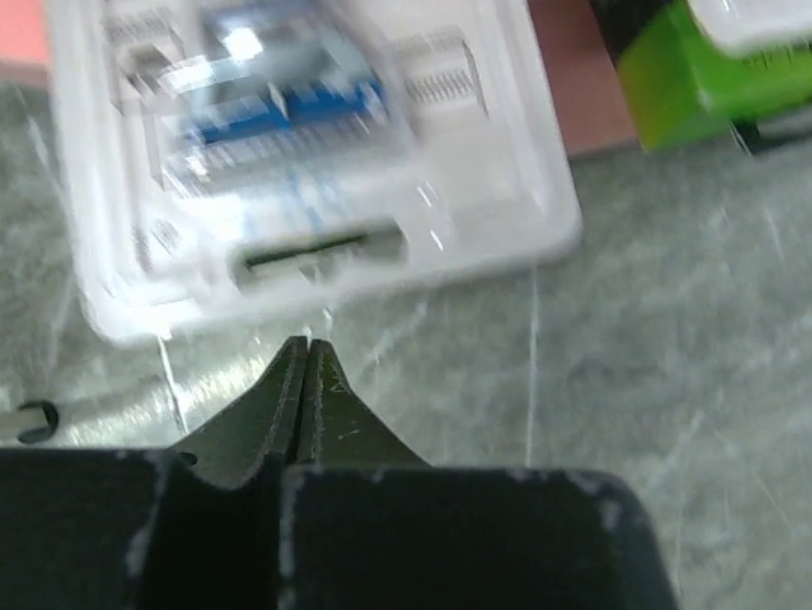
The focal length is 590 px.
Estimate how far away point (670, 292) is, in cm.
30.3
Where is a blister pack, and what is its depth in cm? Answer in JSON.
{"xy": [304, 115], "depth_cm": 12.0}
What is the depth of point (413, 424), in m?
0.305
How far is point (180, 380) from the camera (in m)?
0.318
